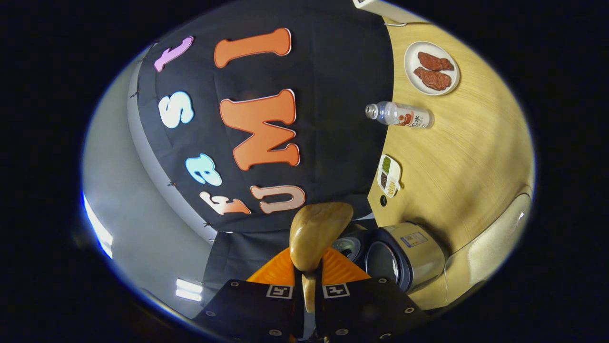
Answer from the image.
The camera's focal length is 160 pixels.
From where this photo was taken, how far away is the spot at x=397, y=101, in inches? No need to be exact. Looks like 16 inches.
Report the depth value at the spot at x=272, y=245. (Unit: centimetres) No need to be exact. It's roughly 109 centimetres from the lens.
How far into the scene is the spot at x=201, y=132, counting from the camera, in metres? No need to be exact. The depth is 0.55 metres.
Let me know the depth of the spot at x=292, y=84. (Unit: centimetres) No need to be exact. The spot at x=292, y=84 sits about 45 centimetres away.
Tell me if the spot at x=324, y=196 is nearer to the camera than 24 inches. nope
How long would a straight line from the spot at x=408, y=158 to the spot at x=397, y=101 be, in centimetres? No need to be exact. Close to 24 centimetres.
